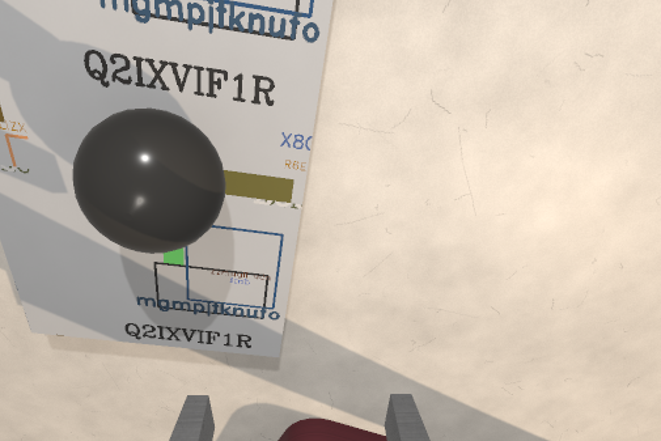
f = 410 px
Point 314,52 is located 13.7 cm from the end effector's fingertips.
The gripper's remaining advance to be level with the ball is 4.2 cm.
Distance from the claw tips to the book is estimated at 15.5 cm.
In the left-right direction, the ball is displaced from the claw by 5.0 cm to the left.
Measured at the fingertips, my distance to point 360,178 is 12.2 cm.
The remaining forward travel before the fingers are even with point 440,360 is 11.1 cm.
